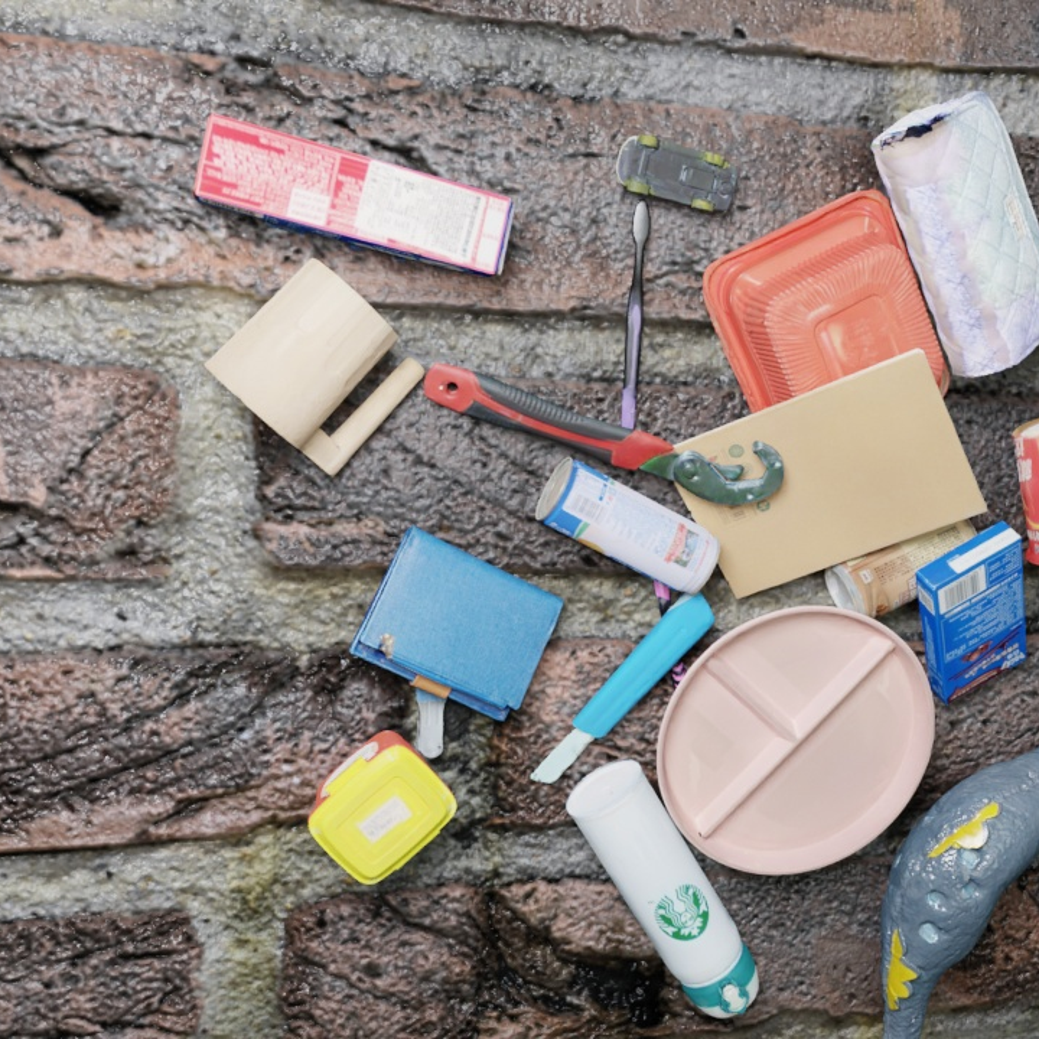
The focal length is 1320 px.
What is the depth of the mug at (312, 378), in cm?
91.2
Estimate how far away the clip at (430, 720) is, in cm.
100.3
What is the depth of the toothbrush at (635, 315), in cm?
99.8
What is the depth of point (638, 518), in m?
0.971
